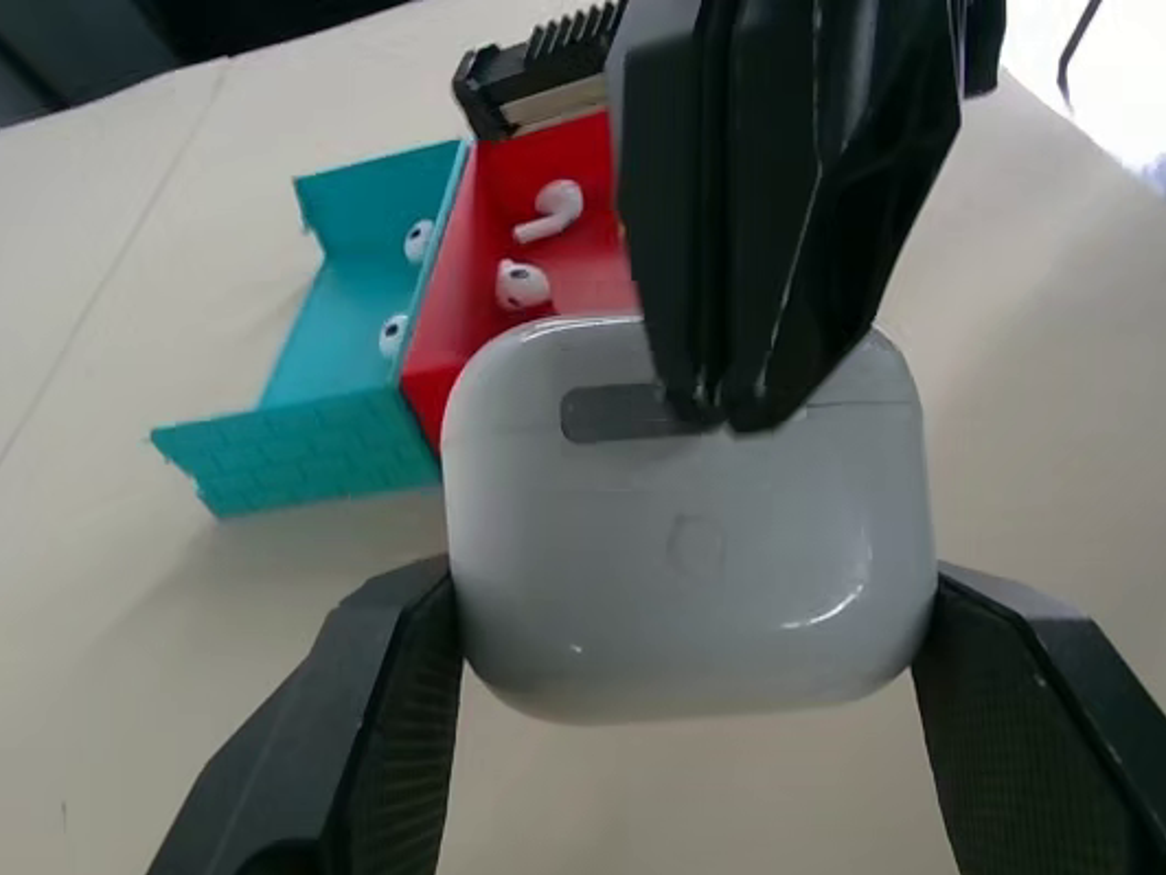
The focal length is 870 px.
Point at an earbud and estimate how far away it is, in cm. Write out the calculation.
Position in the image: (559, 198)
Edge pixels: (521, 242), (577, 186)
Size in the image = √((577 - 521)² + (242 - 186)²) = 79 px
True size ≈ 3.3 cm
Distance = focal length × true size / size in the image = 870 × 3.3 / 79 = 36.3 cm
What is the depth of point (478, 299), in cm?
33.1
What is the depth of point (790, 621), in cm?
8.7
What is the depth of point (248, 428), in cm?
28.5
